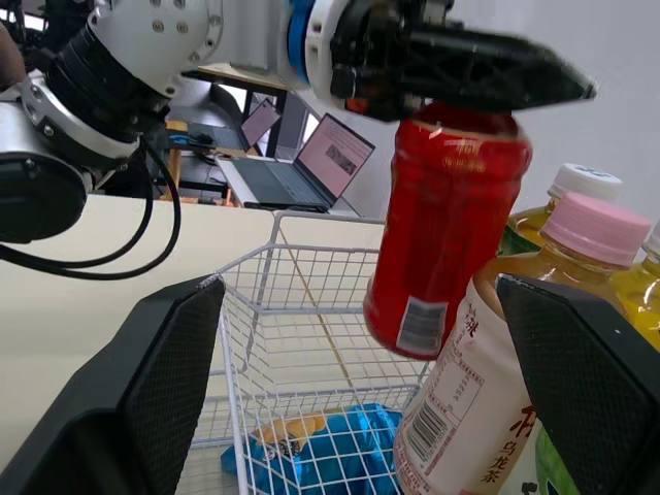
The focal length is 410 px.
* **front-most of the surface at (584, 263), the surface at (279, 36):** The surface at (584, 263)
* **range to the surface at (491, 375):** 14.7 cm
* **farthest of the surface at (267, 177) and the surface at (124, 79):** The surface at (267, 177)
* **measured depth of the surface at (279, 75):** 21.7 cm
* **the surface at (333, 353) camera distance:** 47.6 cm
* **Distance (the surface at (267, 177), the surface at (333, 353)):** 77.7 cm
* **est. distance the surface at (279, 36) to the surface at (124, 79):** 9.6 cm
